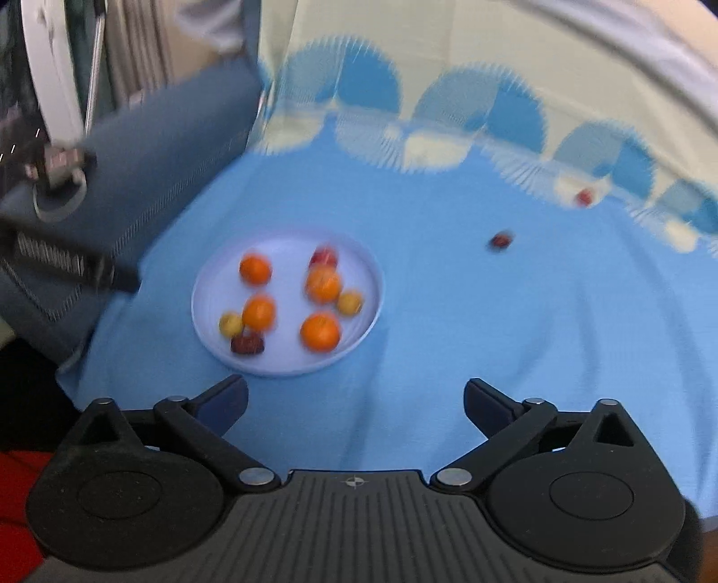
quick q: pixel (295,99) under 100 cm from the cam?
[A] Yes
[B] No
[A]
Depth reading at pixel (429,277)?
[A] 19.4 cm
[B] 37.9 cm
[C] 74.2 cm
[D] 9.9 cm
[B]
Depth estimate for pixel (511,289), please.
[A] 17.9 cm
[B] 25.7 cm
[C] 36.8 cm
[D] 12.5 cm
[C]
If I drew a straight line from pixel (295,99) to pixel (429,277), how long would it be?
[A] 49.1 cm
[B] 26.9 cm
[A]
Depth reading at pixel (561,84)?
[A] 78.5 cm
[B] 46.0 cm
[B]
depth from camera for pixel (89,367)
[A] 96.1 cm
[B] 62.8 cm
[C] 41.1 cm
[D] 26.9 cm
[D]
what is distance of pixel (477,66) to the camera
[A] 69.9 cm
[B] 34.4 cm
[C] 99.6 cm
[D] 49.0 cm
[D]
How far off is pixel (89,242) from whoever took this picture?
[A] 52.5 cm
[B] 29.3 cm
[B]
